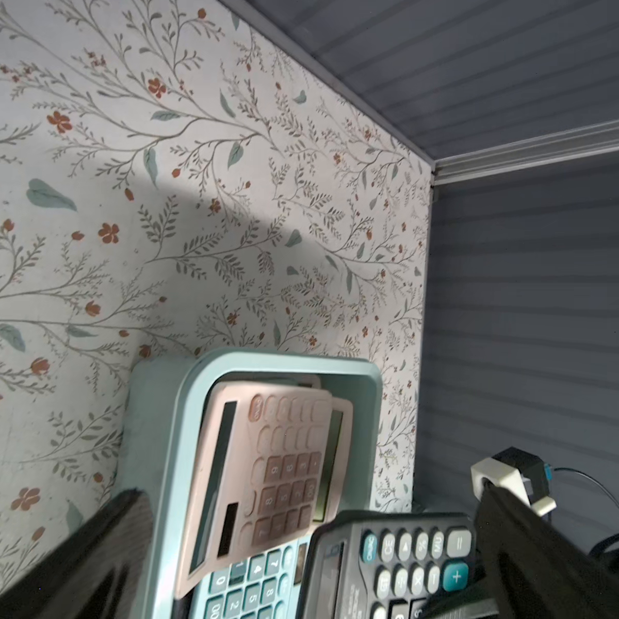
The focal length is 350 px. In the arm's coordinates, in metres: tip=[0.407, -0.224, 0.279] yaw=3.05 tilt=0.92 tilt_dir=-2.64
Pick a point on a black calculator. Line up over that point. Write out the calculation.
Black calculator: at (384, 562)
Where the gripper would land: (61, 376)
Offset right in the picture ≈ 0.127 m
Offset up in the picture ≈ -0.104 m
Picture right, in the arm's axes = (cos(yaw), sin(yaw)) = (cos(3.05), sin(3.05)) = (-0.996, 0.091)
Picture up, in the arm's axes = (-sin(yaw), cos(yaw)) = (-0.091, -0.996)
Move = offset right * picture right + offset up * picture up = 0.127 * (-0.996, 0.091) + (-0.104) * (-0.091, -0.996) = (-0.117, 0.115) m
Goal = tip + move = (0.407, -0.224) + (-0.117, 0.115) = (0.290, -0.109) m
Distance to move = sqrt((-0.117)^2 + 0.115^2) = 0.164 m
Lined up before the move (within 0.02 m)? 0.164 >= 0.02, so no
